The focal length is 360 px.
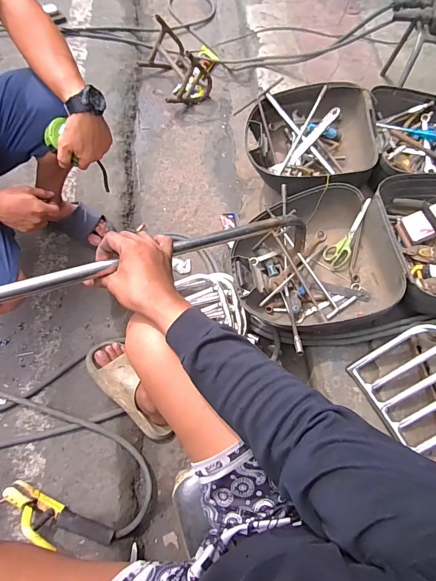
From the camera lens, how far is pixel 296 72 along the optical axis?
54.13 inches

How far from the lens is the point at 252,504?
0.470m

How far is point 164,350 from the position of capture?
468mm

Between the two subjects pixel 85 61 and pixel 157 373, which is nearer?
pixel 157 373

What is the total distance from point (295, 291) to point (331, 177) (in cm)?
33.9

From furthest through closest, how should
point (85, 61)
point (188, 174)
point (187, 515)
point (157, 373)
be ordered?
point (85, 61) → point (188, 174) → point (187, 515) → point (157, 373)

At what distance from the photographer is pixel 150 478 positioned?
891mm

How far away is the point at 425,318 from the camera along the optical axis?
88.6cm

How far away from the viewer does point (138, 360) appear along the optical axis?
47.4 centimetres

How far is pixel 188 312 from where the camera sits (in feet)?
1.460

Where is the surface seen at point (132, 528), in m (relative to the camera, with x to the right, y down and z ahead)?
(-0.193, 0.543, 0.815)

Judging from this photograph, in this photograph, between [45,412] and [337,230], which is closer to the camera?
[45,412]

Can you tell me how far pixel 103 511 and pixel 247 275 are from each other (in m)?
0.658

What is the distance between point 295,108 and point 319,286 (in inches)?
25.88

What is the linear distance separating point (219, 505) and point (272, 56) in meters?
1.593

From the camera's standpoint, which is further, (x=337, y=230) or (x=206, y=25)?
(x=206, y=25)

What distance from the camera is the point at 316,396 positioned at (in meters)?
0.416

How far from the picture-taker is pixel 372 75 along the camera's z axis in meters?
1.391

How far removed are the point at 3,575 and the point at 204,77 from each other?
1.612 m

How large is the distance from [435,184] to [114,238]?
96.3 cm

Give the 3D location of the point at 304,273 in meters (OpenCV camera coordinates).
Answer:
(0.248, -0.049, 1.014)

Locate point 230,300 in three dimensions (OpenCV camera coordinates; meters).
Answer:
(0.037, 0.029, 1.007)

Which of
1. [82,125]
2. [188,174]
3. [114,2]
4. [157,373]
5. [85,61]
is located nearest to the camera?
[157,373]
